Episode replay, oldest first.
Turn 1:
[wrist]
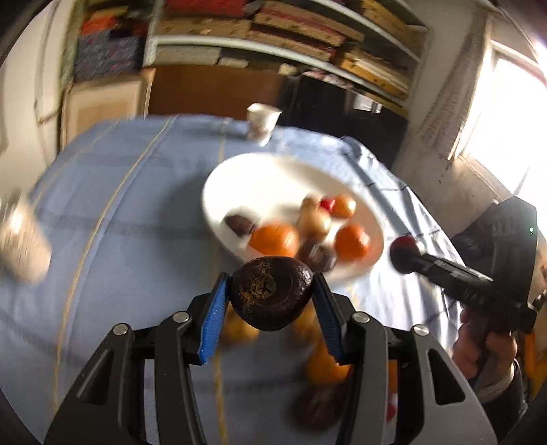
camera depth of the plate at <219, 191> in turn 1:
265mm
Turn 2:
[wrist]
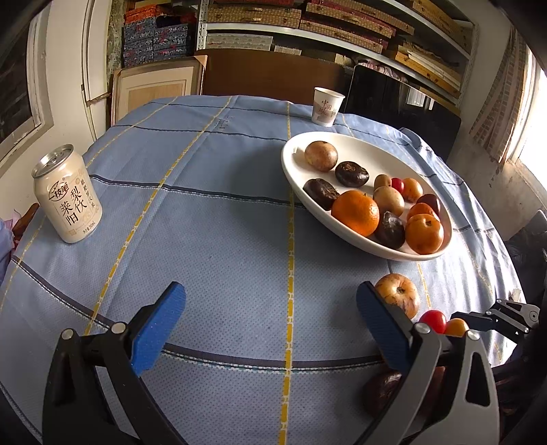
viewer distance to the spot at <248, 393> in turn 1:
129mm
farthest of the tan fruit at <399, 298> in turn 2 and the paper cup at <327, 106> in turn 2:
the paper cup
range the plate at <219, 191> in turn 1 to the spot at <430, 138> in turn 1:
1623mm
